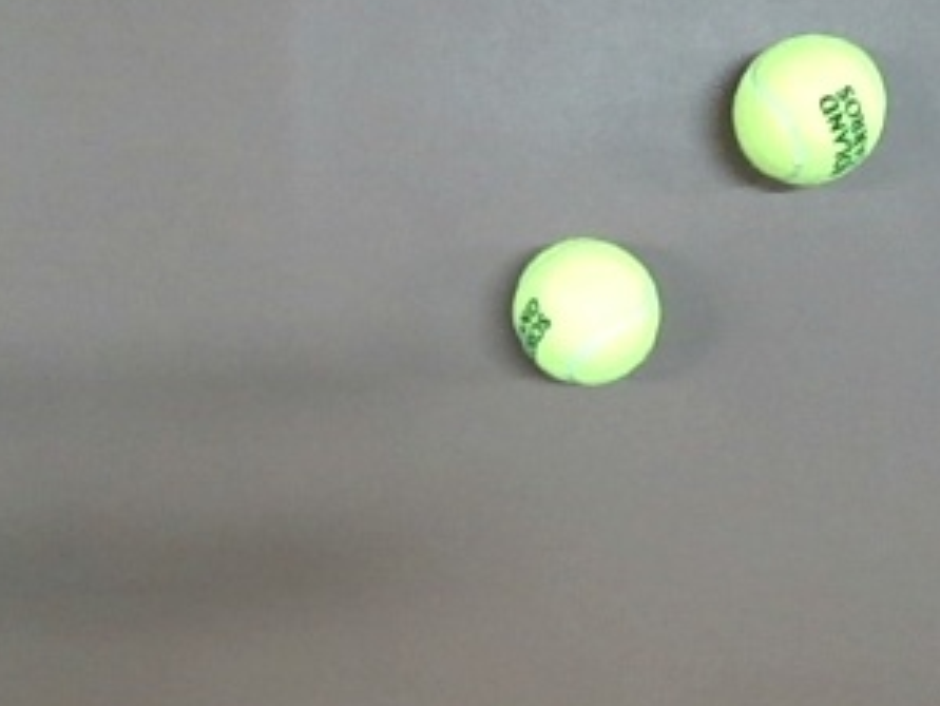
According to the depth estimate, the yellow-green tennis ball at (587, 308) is 55.4 cm from the camera.
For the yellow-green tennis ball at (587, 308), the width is 6.7 cm.
